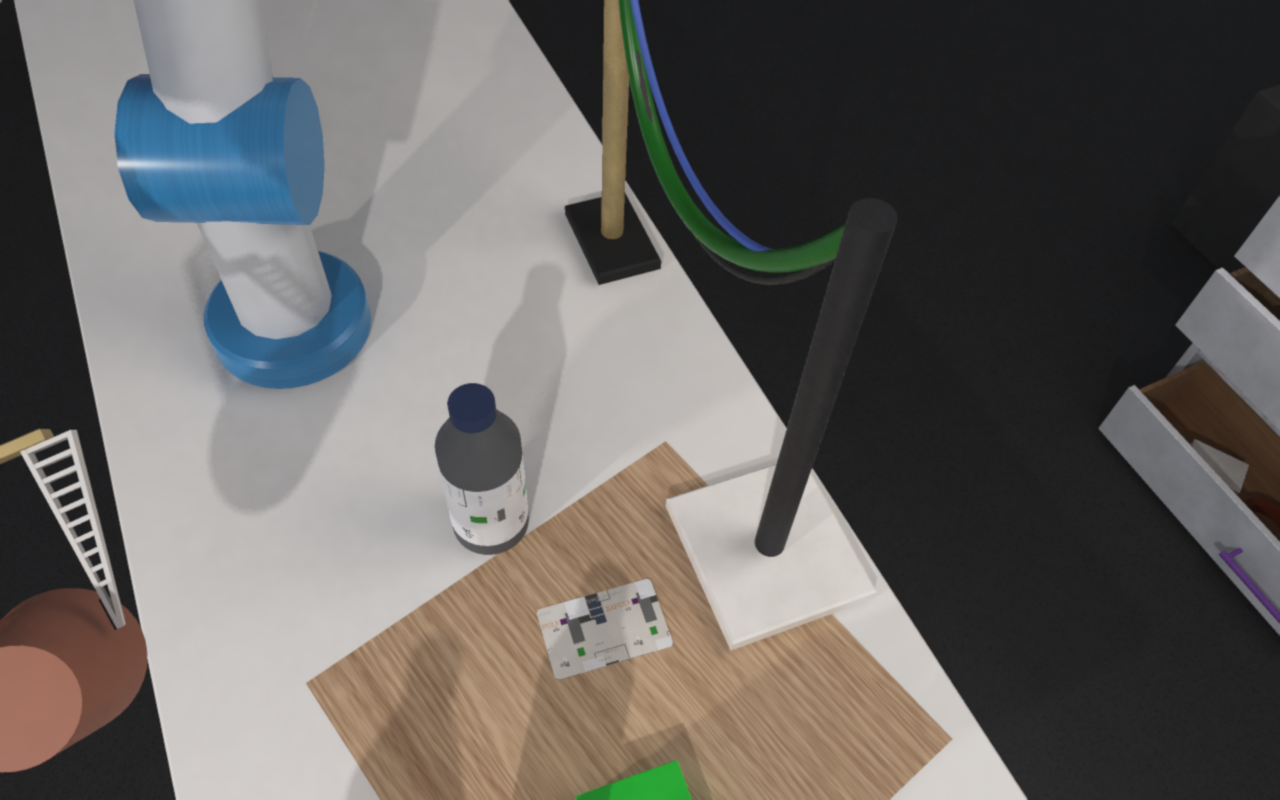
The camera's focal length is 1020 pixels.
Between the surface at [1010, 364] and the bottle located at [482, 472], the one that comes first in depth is the bottle located at [482, 472].
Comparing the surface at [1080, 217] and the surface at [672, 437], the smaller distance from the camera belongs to the surface at [672, 437].
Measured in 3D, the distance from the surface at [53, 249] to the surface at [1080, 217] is 200.1 cm.
